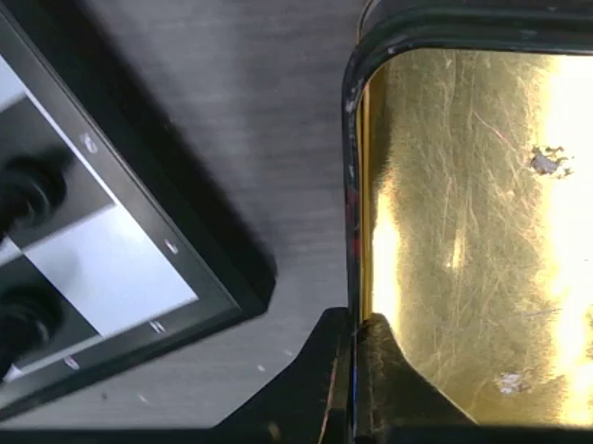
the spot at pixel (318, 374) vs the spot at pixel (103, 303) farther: the spot at pixel (103, 303)
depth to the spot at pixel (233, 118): 16 centimeters
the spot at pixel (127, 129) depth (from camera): 15 centimeters
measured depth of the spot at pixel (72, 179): 16 centimeters
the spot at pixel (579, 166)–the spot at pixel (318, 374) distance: 9 centimeters
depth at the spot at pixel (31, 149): 15 centimeters
